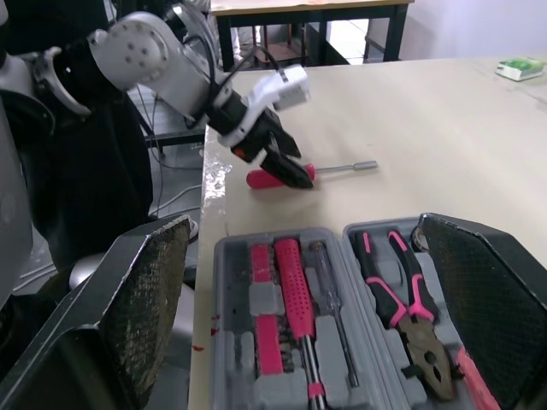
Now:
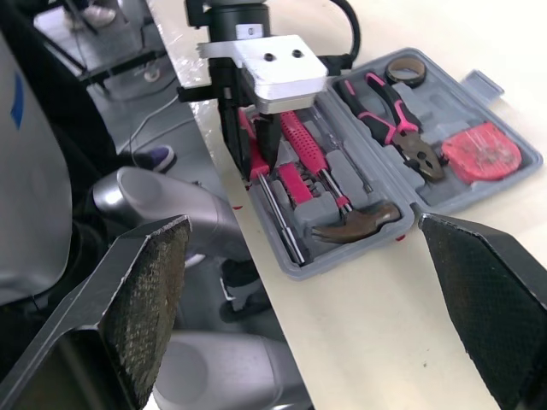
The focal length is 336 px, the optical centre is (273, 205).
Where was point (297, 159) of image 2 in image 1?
[282, 312]
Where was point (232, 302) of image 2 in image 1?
out of view
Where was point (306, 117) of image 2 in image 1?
[310, 261]
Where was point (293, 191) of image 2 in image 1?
[262, 355]
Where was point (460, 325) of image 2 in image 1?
on the gripper
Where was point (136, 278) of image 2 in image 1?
on the gripper
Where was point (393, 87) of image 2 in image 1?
[416, 256]
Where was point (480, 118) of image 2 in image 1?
hidden
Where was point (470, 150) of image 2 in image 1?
hidden
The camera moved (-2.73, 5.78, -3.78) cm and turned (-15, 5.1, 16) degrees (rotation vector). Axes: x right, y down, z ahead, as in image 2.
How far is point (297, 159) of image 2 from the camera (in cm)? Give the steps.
Same point in image 1: (282, 312)
Lens distortion: small
Corrected for the turn = (282, 312) rotated by (15, -5.1, -16) degrees = (268, 219)
Disparity in y = 219 - 159 = 60 px
Pixels from centre = 219 - 205 = 14 px
Depth = (focal length × move down - pixels from centre × move ahead) / disparity = (336 × 5.78 - 14 × (-3.78)) / 60 = (1942.08 - (-52.92)) / 60 = 1995 / 60 = 33.2 cm
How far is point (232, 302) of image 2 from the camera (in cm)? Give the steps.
Same point in image 1: out of view, so can't triangulate
Estimated depth ≈ 88.2 cm
